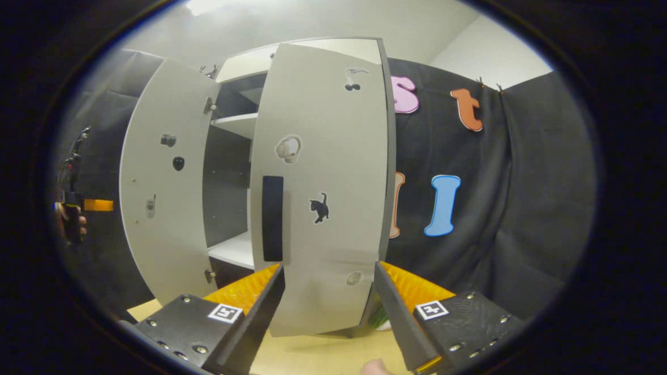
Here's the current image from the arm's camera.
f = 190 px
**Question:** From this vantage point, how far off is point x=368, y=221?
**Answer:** About 35.2 cm.

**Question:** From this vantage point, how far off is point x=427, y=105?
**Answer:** About 68.9 cm.

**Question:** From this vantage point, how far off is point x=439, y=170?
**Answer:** About 70.6 cm.

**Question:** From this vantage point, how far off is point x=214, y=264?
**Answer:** About 46.5 cm.

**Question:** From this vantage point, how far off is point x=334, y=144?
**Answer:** About 31.4 cm.

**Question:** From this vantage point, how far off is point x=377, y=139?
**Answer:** About 34.8 cm.

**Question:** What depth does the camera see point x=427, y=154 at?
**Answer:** Depth: 70.7 cm.

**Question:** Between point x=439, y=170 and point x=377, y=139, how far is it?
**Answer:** approx 52.6 cm

